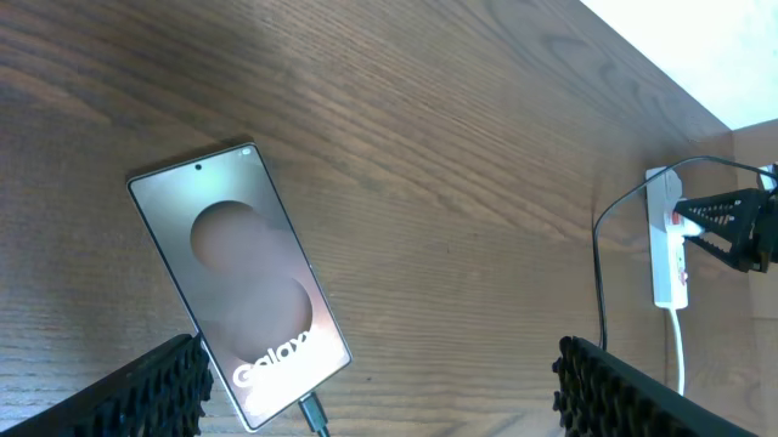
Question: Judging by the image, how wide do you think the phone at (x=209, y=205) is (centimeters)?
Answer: 7.5

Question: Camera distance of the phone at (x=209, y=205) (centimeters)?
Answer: 23.6

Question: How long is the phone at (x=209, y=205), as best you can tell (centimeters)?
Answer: 16.0

